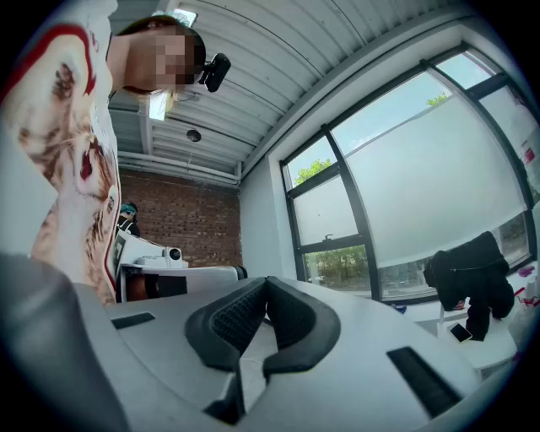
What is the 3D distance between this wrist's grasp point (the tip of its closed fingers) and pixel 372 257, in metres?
1.304

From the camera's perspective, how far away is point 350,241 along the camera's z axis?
1155 millimetres

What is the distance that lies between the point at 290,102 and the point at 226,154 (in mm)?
1461

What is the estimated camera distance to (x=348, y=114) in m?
1.243

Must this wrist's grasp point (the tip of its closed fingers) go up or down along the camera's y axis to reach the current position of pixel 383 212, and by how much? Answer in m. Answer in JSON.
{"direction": "up", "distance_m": 0.059}

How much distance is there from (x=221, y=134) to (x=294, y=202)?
162.7cm

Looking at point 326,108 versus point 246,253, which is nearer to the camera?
point 326,108

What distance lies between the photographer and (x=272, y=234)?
1.720 m

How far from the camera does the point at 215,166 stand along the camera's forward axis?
2453mm

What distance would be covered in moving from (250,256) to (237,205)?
3.688 feet

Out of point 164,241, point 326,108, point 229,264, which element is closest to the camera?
point 326,108

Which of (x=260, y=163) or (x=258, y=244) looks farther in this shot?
(x=260, y=163)

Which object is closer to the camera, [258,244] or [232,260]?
[258,244]

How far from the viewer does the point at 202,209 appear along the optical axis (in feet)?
7.109

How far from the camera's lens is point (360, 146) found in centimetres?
118.5

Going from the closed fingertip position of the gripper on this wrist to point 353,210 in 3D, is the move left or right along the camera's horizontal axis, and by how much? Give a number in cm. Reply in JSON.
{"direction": "right", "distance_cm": 86.2}

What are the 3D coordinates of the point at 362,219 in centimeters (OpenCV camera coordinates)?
(89.8, 6.7, 106.6)

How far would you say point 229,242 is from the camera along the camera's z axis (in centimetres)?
230.3

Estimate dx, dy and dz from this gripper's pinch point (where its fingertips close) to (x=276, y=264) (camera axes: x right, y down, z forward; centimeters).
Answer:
(9.5, 61.4, 145.6)

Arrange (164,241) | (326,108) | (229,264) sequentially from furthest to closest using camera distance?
1. (229,264)
2. (164,241)
3. (326,108)

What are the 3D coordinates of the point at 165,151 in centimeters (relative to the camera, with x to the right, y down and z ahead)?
(-191.9, -113.8, 182.4)

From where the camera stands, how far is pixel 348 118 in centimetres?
129.1

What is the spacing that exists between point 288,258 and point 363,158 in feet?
4.945

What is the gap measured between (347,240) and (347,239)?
0.059 ft

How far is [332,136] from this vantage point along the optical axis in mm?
1429

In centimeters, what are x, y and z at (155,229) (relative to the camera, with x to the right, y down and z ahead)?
(-178.2, 26.8, 158.6)

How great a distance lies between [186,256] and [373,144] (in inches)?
115.95
